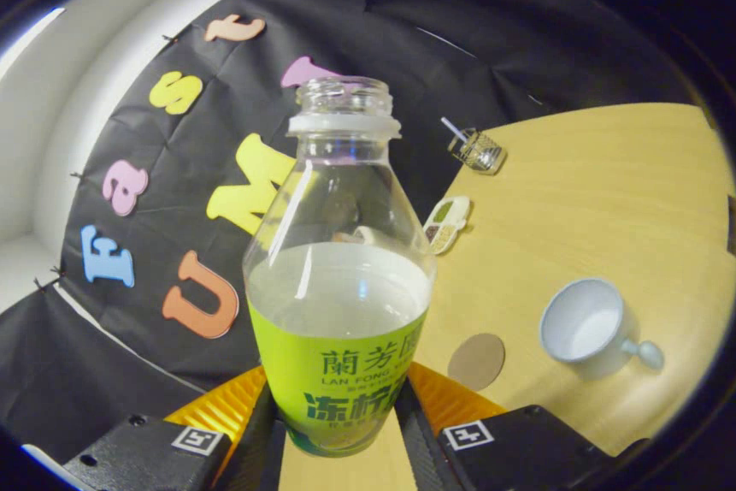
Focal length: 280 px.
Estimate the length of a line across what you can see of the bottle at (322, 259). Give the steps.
Physical size ~ 5.8 cm
Edges: (253, 238), (431, 294)
Size in pixels = sqrt((431 - 253)**2 + (294 - 238)**2) = 187 px
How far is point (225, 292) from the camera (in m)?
0.873
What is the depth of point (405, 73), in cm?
71.1
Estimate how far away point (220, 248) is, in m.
0.851
